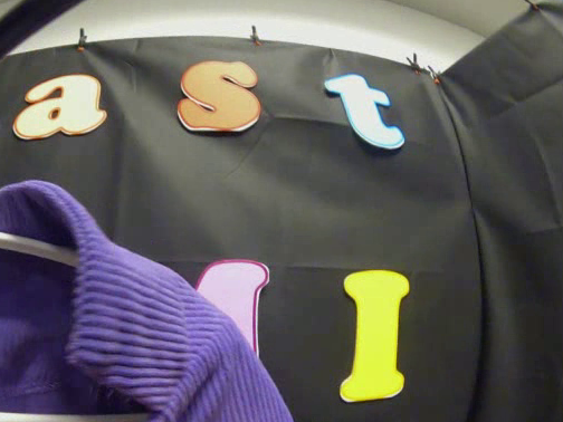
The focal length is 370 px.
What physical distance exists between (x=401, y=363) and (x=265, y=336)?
0.993 ft

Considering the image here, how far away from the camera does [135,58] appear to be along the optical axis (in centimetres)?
84.8

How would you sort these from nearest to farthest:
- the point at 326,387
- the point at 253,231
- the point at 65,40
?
the point at 326,387 < the point at 253,231 < the point at 65,40

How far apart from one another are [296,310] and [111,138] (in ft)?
1.850

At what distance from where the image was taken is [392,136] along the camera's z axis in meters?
0.927

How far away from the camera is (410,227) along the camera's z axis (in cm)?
80.5

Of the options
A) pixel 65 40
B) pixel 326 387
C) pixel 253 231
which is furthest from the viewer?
pixel 65 40

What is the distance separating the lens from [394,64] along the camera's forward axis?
1.128 m

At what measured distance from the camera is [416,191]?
0.862 m

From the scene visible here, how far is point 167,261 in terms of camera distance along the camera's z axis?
2.014ft

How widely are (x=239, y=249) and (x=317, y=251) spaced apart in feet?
0.516

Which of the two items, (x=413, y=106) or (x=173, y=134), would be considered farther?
(x=413, y=106)

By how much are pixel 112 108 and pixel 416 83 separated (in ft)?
3.144

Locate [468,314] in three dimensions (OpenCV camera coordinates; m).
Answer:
(0.468, 0.239, 0.747)

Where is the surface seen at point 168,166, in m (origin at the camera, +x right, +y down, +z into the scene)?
(-0.228, -0.108, 0.712)

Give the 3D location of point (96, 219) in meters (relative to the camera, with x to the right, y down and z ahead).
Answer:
(-0.350, 0.009, 0.620)

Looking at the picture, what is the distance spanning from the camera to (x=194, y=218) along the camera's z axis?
670 millimetres

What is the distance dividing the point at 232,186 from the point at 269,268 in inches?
8.05

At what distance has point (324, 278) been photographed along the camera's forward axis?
0.679 metres

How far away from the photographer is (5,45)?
3.73 inches

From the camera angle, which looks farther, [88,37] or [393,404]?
[88,37]

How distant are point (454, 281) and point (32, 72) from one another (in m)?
1.229

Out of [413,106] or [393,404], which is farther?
[413,106]
